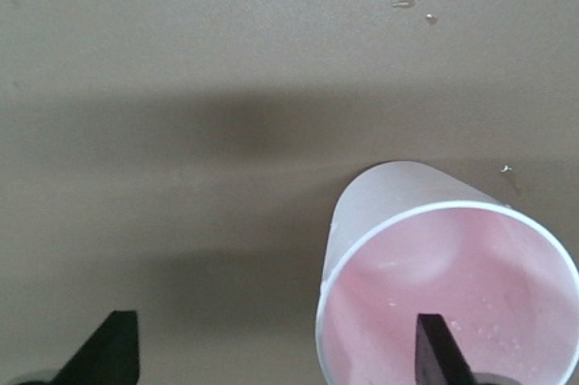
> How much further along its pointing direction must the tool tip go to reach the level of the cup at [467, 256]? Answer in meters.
The cup at [467, 256] is 0.041 m ahead.
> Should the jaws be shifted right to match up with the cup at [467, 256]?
Yes
